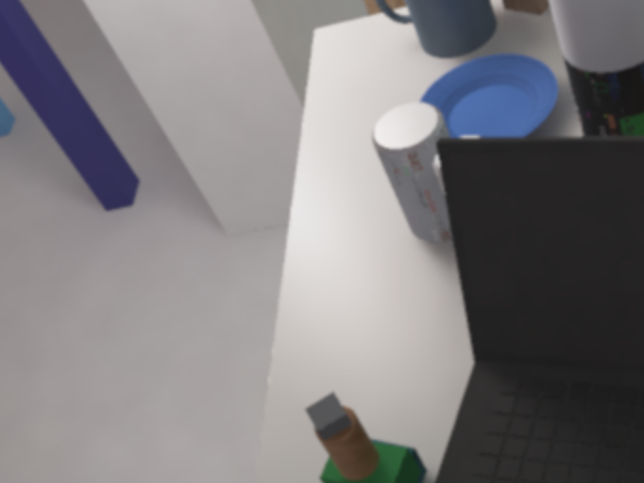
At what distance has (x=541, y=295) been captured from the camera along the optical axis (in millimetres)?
858

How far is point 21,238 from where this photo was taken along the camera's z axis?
258.5 centimetres

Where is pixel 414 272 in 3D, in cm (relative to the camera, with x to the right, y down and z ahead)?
(8.6, 2.9, 102.9)

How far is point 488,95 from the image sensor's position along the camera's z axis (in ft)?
3.80

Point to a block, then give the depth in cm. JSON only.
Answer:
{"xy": [329, 416], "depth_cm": 77.3}

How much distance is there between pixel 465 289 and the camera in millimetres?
889

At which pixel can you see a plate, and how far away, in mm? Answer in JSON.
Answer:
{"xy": [493, 97], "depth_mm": 1152}

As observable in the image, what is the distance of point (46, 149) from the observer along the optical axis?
279.9 cm

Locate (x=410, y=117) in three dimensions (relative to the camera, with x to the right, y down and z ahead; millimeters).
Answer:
(78, -109, 986)

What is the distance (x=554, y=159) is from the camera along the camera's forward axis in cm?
79.8

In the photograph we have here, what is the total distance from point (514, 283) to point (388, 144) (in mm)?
185

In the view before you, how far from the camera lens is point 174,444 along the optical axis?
200.1cm

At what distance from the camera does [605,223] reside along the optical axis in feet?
2.63

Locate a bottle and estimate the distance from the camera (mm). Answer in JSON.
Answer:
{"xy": [610, 12], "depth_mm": 843}
